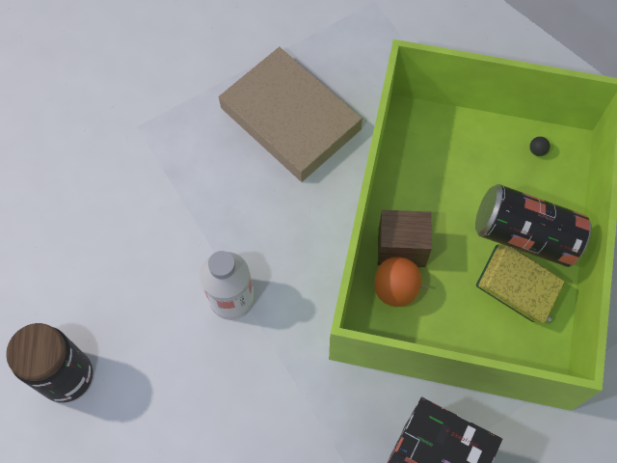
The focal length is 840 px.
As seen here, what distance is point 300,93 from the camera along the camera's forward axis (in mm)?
1154

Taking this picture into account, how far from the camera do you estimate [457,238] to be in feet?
3.614

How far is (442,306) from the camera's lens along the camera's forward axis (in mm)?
1067

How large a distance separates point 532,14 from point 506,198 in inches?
46.27

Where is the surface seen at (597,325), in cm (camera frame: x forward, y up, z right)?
(94.4, -10.6, 32.5)

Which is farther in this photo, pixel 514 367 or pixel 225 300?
pixel 225 300

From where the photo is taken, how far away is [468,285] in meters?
1.077

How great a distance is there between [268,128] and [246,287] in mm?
249

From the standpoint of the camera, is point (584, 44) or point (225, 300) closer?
point (225, 300)

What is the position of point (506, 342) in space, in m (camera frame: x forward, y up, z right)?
(1.048, -0.139, 0.247)

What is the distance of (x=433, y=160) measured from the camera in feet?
3.759

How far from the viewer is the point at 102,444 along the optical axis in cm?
100.9

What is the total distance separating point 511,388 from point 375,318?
0.614 feet

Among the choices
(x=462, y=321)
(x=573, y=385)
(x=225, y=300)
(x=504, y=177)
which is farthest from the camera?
(x=504, y=177)

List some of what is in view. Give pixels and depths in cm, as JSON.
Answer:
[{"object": "bottle", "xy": [228, 285], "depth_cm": 97.2}, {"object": "block", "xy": [405, 235], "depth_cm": 103.3}]

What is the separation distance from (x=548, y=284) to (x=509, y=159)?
0.201 metres

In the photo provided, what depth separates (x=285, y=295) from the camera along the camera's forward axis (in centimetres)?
107.7

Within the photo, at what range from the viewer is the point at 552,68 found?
1062 millimetres
